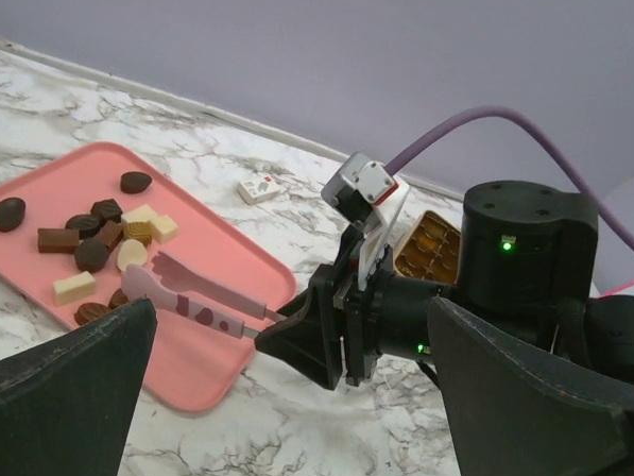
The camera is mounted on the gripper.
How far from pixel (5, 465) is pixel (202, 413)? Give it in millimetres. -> 366 mm.
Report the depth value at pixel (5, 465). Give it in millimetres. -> 74 mm.
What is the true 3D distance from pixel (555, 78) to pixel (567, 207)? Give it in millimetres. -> 634 mm.
